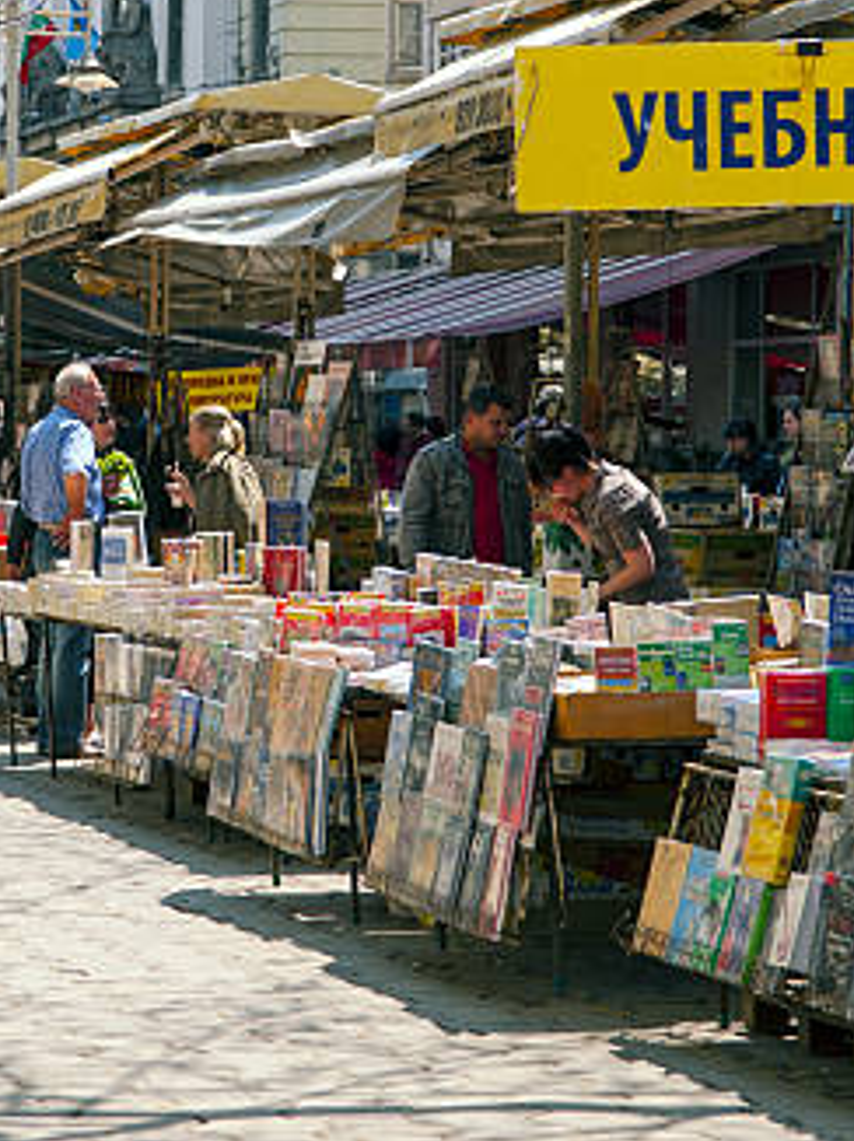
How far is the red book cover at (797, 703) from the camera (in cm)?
821.9
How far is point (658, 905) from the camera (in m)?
8.609
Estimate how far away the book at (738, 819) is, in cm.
819.5
